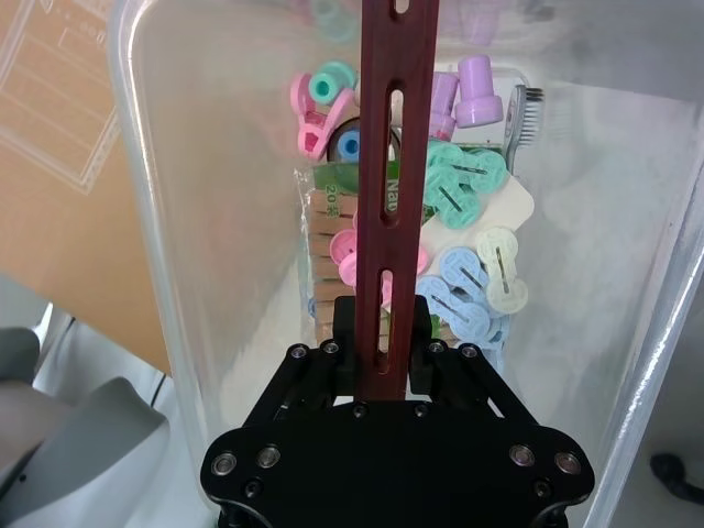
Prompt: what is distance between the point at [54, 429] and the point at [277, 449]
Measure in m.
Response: ~0.490 m

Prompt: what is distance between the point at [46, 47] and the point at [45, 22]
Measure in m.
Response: ~0.024 m

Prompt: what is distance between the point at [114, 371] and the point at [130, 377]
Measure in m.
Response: ~0.025 m

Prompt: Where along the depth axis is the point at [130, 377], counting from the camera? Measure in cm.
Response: ~63.9 cm

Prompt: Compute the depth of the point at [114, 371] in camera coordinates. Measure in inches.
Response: ~25.1 in

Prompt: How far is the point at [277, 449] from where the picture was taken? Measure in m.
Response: ~0.113 m

